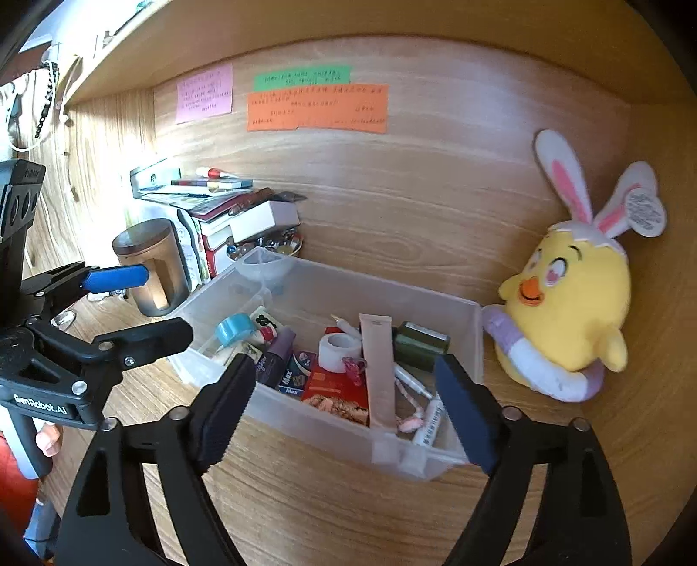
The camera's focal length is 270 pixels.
> How far apart, point to point, are the yellow plush chick at pixel [566, 296] and point [385, 316]? A rough figure will do.
18 centimeters
> depth of the yellow plush chick at pixel [566, 296]
A rough figure will do.
17 centimeters
> Report the depth value at point [177, 350]. A rough figure will do.
11 centimeters
> Length of the straight line joining point [262, 499] and point [487, 187]? A rough figure will do.
38 centimeters
> What depth would a depth sensor at the camera report for point [508, 379]? A rough figure will do.
25 centimeters
> dist point [481, 115] to point [508, 379]? A rough figure will do.
30 centimeters
> Could you estimate how far point [487, 187] is from the camera? A rough figure will do.
27 centimeters
